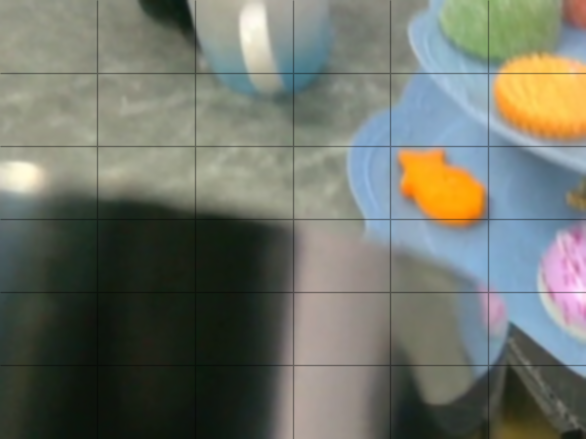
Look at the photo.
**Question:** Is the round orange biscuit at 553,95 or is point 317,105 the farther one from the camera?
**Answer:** Point 317,105

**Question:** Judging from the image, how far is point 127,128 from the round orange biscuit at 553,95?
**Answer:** 11 in

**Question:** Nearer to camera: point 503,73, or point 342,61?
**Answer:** Point 503,73

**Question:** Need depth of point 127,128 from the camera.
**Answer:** 17 in

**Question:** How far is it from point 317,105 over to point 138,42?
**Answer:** 6 in

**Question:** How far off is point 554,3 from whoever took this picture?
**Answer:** 10 in

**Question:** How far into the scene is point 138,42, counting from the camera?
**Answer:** 19 in

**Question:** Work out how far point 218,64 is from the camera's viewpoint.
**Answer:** 17 in

